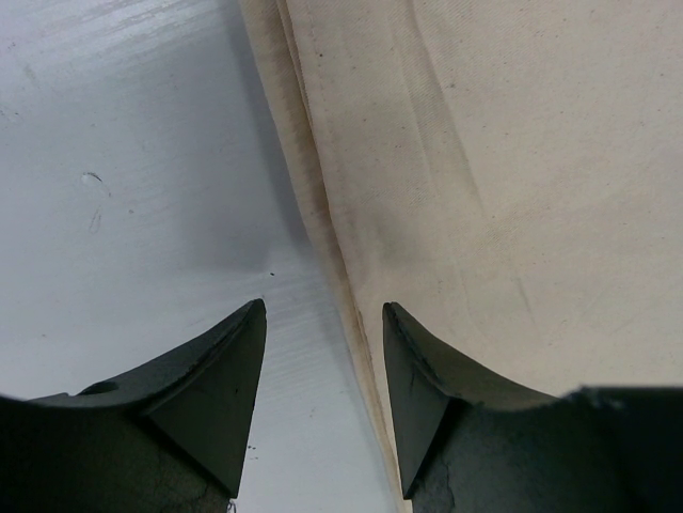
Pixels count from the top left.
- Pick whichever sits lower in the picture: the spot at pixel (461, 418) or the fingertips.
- The spot at pixel (461, 418).
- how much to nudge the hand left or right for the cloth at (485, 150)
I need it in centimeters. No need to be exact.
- Right by 6 cm.
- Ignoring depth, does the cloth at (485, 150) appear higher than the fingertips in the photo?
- Yes.
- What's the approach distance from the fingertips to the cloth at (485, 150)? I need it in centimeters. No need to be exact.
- Roughly 5 cm.
